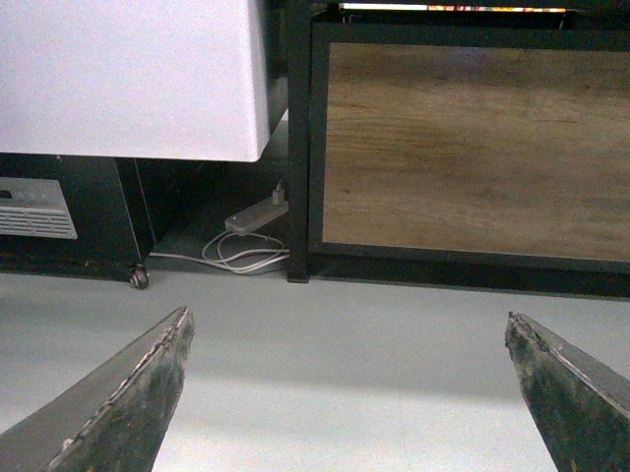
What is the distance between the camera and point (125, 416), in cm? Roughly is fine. 7 centimetres.
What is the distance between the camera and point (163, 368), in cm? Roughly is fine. 8 centimetres.
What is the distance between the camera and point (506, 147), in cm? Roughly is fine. 74 centimetres.
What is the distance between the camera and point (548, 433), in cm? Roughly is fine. 8 centimetres.
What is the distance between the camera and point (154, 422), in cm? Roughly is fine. 8 centimetres.
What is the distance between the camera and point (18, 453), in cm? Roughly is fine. 6 centimetres.
